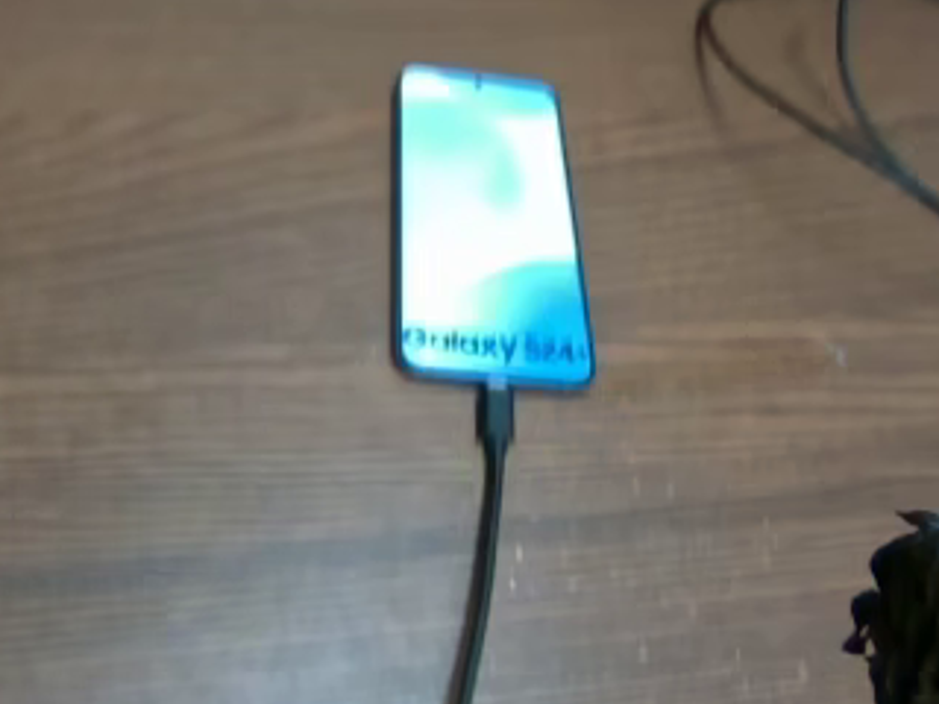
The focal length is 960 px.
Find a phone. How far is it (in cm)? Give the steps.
Position in the image: (488, 265)
Opposite edges: (397, 227), (573, 227)
Apparent size = 573 − 397 = 176 px
Physical size ≈ 7.4 cm
Depth = focal length × physical size / apparent size = 960 × 7.4 / 176 = 40.4 cm
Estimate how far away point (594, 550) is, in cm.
32.1
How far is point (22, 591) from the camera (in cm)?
28.3
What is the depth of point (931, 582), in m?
0.086
